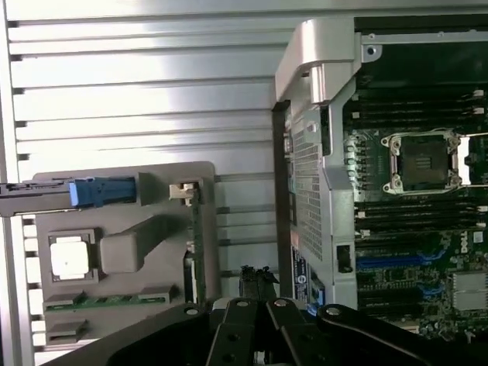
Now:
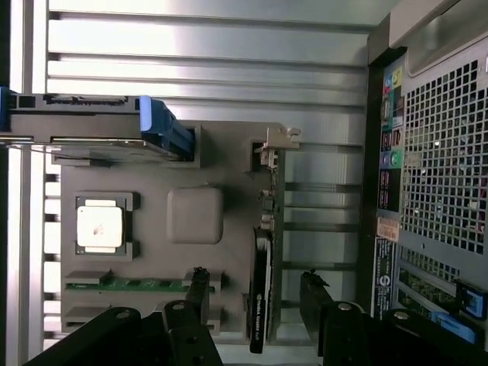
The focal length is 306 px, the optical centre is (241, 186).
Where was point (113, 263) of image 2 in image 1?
[84, 286]
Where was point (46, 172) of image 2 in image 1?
[23, 218]
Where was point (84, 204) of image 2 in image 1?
[55, 241]
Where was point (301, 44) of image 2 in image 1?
[219, 96]
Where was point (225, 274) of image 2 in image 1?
[176, 286]
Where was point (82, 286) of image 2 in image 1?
[60, 307]
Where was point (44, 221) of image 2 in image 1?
[25, 257]
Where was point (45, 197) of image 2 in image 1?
[24, 238]
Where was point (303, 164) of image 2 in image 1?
[230, 192]
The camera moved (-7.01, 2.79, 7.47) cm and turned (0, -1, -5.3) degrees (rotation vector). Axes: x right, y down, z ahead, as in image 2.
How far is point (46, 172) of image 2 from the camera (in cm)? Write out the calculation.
Same point in image 1: (23, 218)
Lens distortion: small
Without the rotation = (23, 218) rotated by (0, 1, 5.3) degrees = (29, 198)
Parallax in y = 198 − 172 = 26 px
Pixels from centre = 198 − 186 = 12 px
Depth = (focal length × move down − pixels from centre × move ahead) / parallax = (306 × 2.79 − 12 × 7.47) / 26 = (853.74 − 89.64) / 26 = 764.1 / 26 = 29.4 cm
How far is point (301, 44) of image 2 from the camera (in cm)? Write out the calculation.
Same point in image 1: (219, 96)
Lens distortion: small
Without the rotation = (219, 96) rotated by (0, 1, 5.3) degrees = (233, 95)
Parallax in x = 233 − 301 = -68 px
Pixels from centre = 233 − 241 = -8 px
Depth = (focal length × move right − pixels from centre × move ahead) / parallax = (306 × (-7.01) − (-8) × 7.47) / (-68) = (-2145.06 − (-59.76)) / (-68) = -2085.3 / (-68) = 30.7 cm
